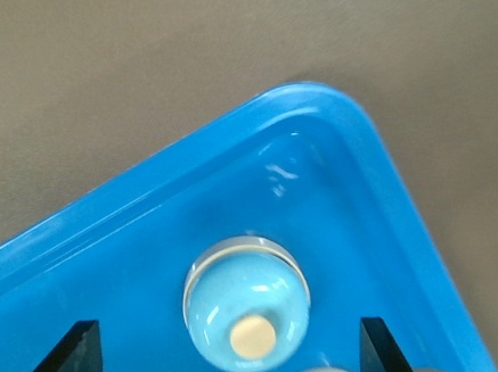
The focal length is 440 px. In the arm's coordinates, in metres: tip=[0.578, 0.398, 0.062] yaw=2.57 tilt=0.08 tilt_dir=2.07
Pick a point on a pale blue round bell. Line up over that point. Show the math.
Pale blue round bell: pixel (246, 305)
Going straight down, the gripper lands at: (229, 291)
Error right in the image ≈ 0.007 m
Error up in the image ≈ -0.005 m
Image right, in the arm's axes = (cos(yaw), sin(yaw)) = (cos(2.57), sin(2.57)) = (-0.841, 0.541)
Image up, in the arm's axes = (-sin(yaw), cos(yaw)) = (-0.541, -0.841)
Move = error right · image right + error up · image up = 0.007 · (-0.841, 0.541) + (-0.005) · (-0.541, -0.841) = (-0.003, 0.008) m
Target = tip + move = (0.578, 0.398) + (-0.003, 0.008) = (0.575, 0.406) m
Length of the move = √((-0.003)² + 0.008²) = 0.009 m
Already lined up (within 0.02 m)? 0.009 < 0.02, so yes
